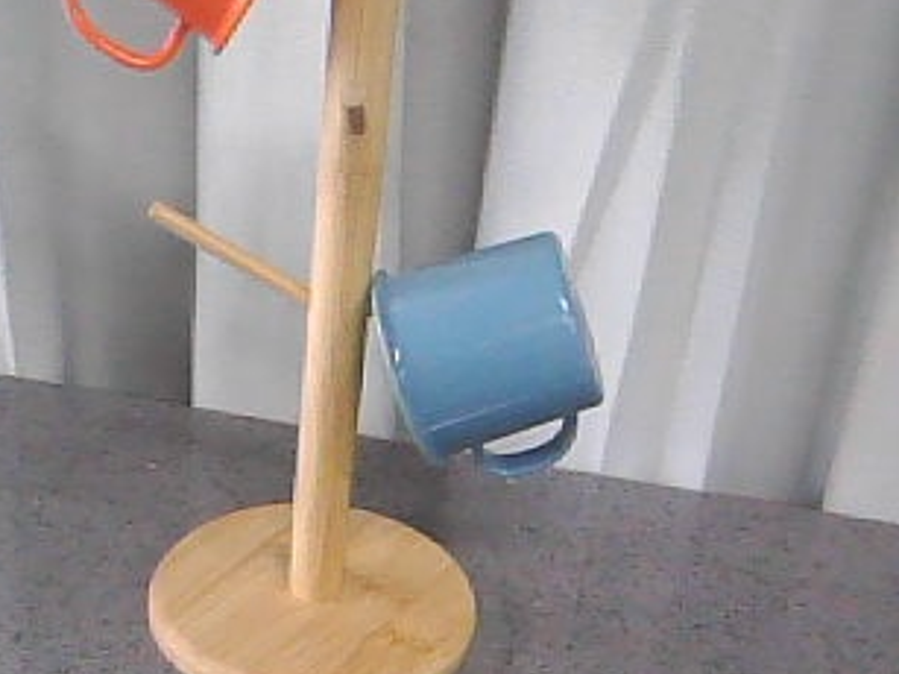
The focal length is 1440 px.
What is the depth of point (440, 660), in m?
0.559
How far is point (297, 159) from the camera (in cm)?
64.2
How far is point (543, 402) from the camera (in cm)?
50.3
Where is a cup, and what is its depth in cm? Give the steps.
Position in the image: (484, 335)
Endpoints: (397, 390), (589, 338)
Size in the image = sqrt((589 - 397)^2 + (390 - 338)^2) = 199 px
Real size: about 6.8 cm
Depth = focal length * real size / size in the image = 1440 * 6.8 / 199 = 49.2 cm
